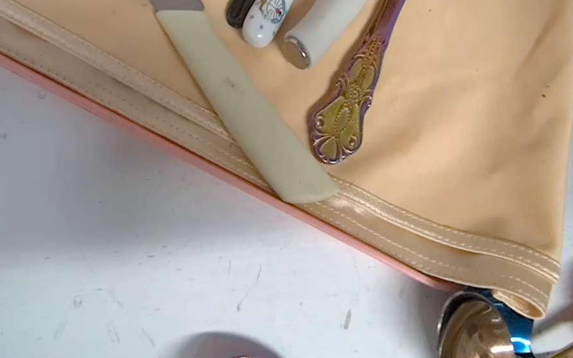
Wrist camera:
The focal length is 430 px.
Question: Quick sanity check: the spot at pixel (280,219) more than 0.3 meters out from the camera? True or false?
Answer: false

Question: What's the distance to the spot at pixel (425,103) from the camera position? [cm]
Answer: 22.1 centimeters

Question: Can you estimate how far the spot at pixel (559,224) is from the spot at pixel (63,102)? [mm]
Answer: 224 millimeters

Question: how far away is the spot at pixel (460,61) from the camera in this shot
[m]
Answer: 0.229 meters

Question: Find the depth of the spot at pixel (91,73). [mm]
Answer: 178 millimeters

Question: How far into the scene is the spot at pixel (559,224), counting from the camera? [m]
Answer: 0.202 meters

